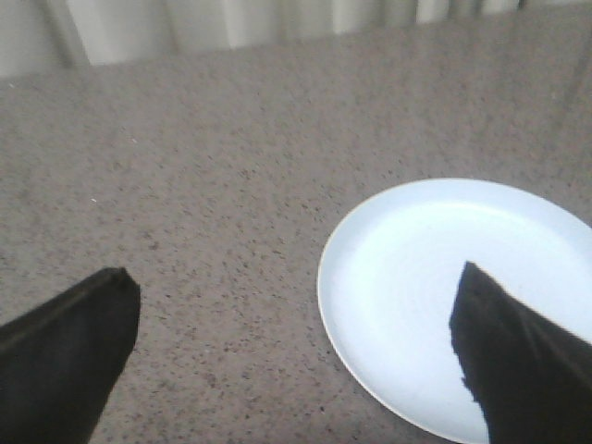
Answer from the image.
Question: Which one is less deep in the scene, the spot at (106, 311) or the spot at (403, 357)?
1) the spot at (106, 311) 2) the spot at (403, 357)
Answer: 1

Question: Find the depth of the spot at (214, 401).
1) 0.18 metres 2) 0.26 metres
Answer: 2

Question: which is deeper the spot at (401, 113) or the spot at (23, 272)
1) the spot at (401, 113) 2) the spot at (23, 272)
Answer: 1

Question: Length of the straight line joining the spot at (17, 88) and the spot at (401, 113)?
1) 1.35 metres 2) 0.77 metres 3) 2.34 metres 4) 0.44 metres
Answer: 4

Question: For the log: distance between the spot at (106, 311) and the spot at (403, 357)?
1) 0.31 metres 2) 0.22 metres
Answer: 2

